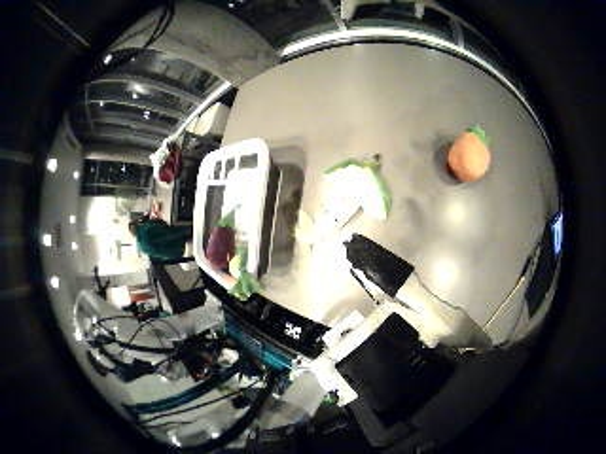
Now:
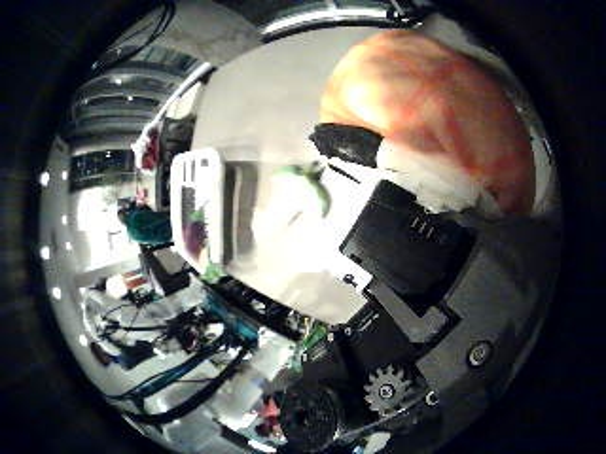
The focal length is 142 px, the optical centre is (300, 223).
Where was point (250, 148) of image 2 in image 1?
[294, 148]
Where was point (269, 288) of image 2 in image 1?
[310, 308]
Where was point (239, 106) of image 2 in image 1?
[277, 111]
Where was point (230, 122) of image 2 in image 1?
[266, 126]
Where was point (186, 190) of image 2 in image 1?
[214, 190]
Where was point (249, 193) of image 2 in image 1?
[291, 196]
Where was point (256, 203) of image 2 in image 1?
[300, 206]
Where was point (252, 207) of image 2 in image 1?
[296, 210]
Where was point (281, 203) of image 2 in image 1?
[343, 197]
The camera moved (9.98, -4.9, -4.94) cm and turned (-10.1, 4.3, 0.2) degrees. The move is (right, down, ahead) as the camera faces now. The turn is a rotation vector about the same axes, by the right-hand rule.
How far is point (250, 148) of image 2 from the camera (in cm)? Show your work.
Match in image 1: (294, 148)
Lens distortion: too large to triangulate
Depth by eye ≈ 37.9 cm
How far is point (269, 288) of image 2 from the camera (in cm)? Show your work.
Match in image 1: (310, 308)
Lens distortion: too large to triangulate
Depth by eye ≈ 43.6 cm
